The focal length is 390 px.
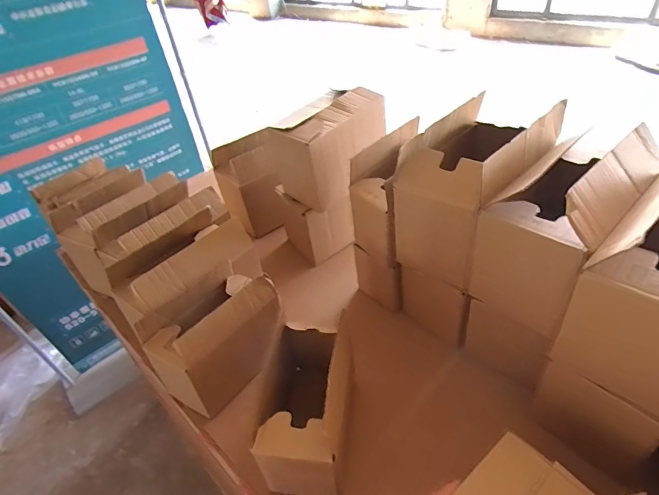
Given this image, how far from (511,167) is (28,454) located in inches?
75.72

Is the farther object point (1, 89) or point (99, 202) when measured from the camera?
point (1, 89)

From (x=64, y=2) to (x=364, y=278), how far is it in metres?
1.119

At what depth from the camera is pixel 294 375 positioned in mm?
725

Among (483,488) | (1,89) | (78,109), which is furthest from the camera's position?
(78,109)

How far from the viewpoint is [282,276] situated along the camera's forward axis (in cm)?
99.3

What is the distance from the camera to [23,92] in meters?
1.100

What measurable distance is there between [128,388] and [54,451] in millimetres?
321

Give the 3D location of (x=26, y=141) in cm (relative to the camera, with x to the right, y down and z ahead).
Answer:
(-90.7, -31.8, 116.5)

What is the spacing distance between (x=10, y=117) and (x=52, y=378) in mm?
1134

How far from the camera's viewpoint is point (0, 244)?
4.170 feet

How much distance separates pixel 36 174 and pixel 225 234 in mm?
902

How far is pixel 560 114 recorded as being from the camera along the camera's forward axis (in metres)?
0.571

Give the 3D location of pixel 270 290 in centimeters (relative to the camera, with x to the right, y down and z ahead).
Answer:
(-10.1, 7.3, 66.5)

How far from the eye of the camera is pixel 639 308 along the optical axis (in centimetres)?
38.3

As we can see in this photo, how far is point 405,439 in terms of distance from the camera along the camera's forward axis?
2.124 ft

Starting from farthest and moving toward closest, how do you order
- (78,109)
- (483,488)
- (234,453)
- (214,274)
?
(78,109) > (214,274) > (234,453) > (483,488)

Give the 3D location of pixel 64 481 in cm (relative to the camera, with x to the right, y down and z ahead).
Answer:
(-100.9, 89.2, 148.3)

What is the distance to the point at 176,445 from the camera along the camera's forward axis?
1474 mm

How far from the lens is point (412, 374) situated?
70.4cm

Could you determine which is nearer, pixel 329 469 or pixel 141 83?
pixel 329 469

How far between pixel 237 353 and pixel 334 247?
0.400 m
